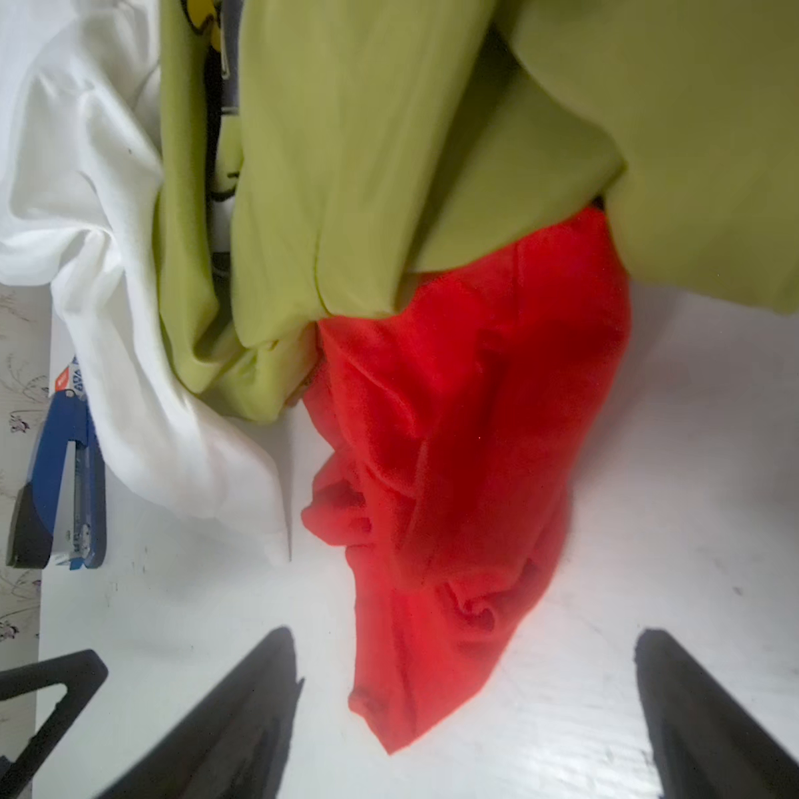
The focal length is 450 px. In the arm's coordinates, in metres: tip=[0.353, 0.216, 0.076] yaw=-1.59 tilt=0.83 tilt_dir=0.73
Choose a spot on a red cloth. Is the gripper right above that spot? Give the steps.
Red cloth: pixel (455, 395)
Where the gripper would land: (580, 576)
Gap right in the image ≈ -0.022 m
Gap up in the image ≈ 0.055 m
Image right, in the arm's axes = (cos(yaw), sin(yaw)) = (cos(-1.59), sin(-1.59)) = (-0.019, -1.000)
Image up, in the arm's axes = (-sin(yaw), cos(yaw)) = (1.000, -0.019)
Move = gap right × image right + gap up × image up = -0.022 × (-0.019, -1.000) + 0.055 × (1.000, -0.019) = (0.055, 0.021) m
New position = tip + move = (0.353, 0.216) + (0.055, 0.021) = (0.408, 0.237) m
Distance to move = √(0.055² + 0.021²) = 0.059 m
Lined up (within 0.02 m)? 0.059 ≥ 0.02, so no
